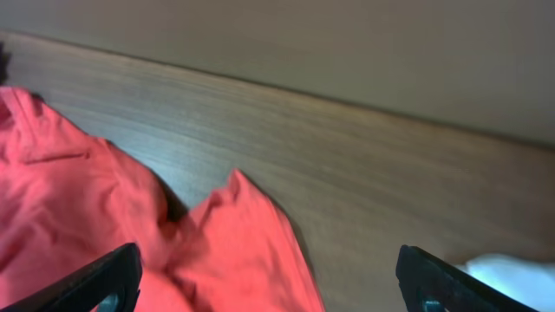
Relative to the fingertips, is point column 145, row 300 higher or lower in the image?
In the image, point column 145, row 300 appears lower than the fingertips.
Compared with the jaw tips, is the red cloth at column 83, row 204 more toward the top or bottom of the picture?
The red cloth at column 83, row 204 is closer to the top edge than the jaw tips.
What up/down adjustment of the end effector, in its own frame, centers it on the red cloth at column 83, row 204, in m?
The gripper should go 0.137 m down.
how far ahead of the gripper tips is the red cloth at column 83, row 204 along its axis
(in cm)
Around 22.7 cm forward.
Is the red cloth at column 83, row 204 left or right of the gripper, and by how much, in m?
Should be 0.248 m to the left.
